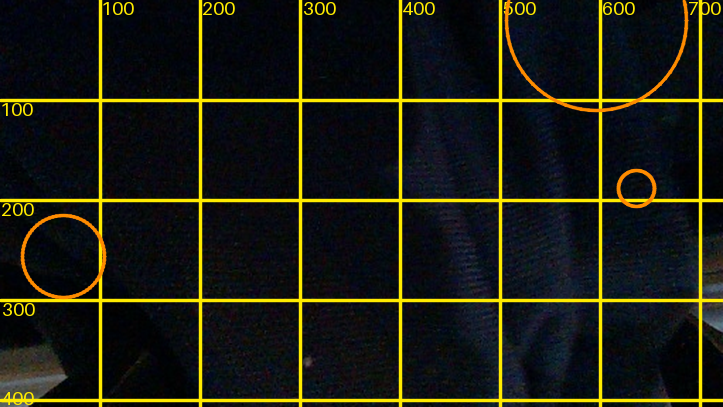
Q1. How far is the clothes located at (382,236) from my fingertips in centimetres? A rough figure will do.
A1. 3 centimetres.

